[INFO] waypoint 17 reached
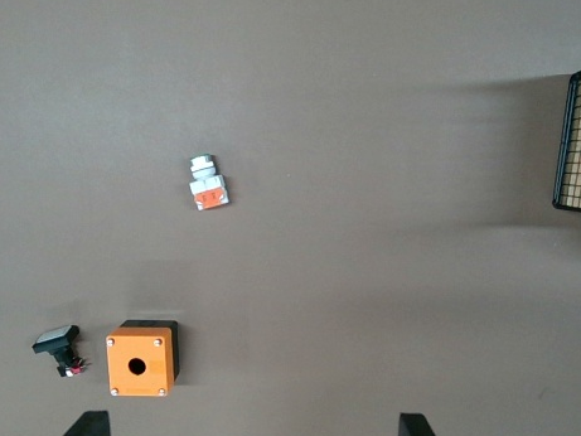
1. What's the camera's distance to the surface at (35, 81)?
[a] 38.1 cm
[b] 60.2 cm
b
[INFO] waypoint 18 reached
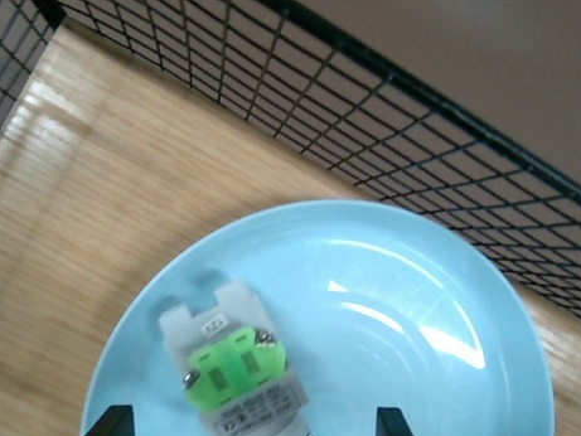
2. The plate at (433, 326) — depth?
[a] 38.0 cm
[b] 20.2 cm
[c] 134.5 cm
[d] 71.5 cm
b
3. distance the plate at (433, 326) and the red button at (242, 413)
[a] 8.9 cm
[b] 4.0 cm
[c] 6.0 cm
a
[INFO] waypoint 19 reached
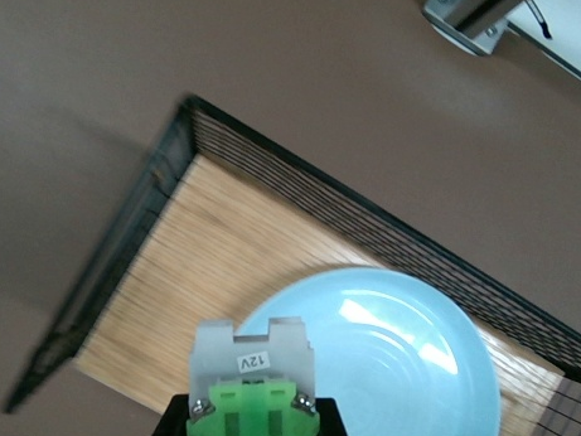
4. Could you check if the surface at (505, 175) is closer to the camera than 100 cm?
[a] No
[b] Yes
b
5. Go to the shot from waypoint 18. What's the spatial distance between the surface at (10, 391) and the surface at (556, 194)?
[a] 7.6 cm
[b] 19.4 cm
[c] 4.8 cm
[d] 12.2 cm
b
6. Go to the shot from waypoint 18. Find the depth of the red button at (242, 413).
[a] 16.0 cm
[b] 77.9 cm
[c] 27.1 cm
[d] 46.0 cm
a
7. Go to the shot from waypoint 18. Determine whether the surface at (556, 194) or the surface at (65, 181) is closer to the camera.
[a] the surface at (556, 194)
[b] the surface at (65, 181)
a
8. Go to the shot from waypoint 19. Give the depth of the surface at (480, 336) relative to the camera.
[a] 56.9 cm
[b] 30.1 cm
b
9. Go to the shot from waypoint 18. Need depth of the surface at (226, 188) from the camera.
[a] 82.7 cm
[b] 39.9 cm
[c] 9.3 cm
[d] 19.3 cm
d
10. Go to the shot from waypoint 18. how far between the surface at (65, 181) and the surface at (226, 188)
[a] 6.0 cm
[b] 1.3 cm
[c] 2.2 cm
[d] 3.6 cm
a
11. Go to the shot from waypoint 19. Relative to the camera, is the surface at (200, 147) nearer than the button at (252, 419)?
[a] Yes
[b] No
b
